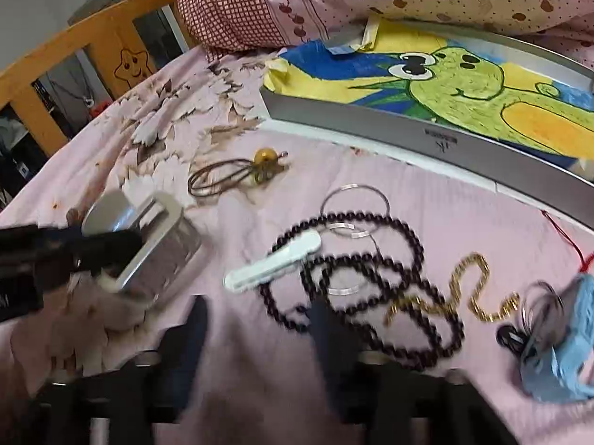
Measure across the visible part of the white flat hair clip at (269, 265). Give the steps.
Actual span ≈ 6.0 cm
Endpoints: (227, 289), (320, 239)
Span in the image = sqrt((320 - 227)^2 + (289 - 239)^2) = 106 px
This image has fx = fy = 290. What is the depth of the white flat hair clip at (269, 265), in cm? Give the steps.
Depth = focal length * actual span / span in the image = 290 * 6.0 / 106 = 16.4 cm
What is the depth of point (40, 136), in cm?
37.7
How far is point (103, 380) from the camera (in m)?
0.064
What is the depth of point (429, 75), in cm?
24.6
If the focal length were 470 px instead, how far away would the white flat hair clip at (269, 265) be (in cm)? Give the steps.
Depth = focal length * actual span / span in the image = 470 * 6.0 / 106 = 26.6 cm
